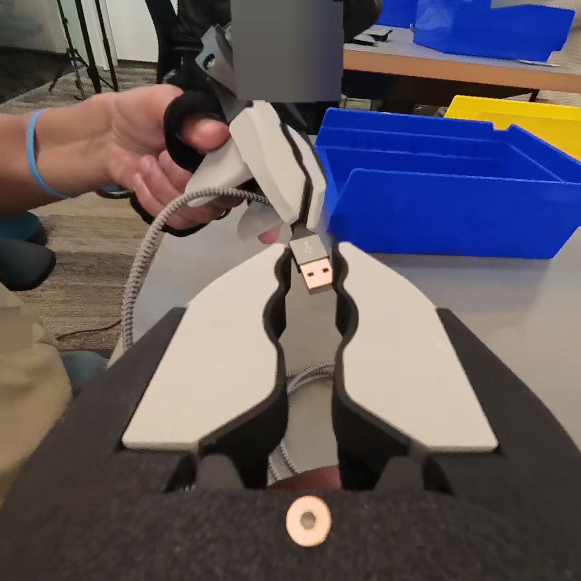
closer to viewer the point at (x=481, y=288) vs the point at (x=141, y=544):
the point at (x=141, y=544)
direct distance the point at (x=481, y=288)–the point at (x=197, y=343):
356 mm
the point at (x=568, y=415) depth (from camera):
255 mm
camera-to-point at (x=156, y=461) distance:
63 mm
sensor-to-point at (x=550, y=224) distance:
370 mm
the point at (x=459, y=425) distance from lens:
65 mm
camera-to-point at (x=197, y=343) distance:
85 mm
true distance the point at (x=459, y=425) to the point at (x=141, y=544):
54 mm
